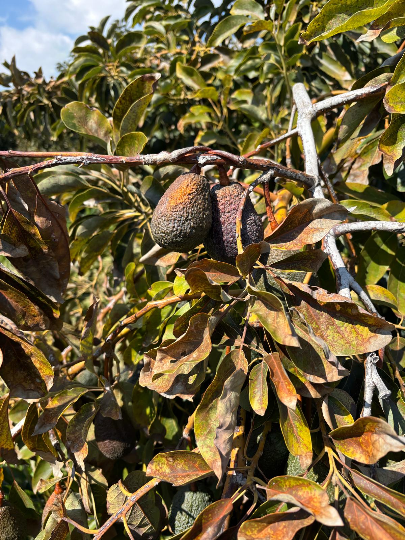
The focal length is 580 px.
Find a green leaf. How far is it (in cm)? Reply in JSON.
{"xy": [179, 467], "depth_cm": 67.2}
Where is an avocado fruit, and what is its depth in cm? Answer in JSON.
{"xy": [228, 223], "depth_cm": 73.7}
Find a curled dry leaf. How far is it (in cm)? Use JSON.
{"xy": [304, 498], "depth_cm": 58.2}
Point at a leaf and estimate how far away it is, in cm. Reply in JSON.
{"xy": [220, 412], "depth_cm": 61.1}
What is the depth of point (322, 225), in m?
0.685
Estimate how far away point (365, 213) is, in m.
0.936
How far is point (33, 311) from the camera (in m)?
0.797
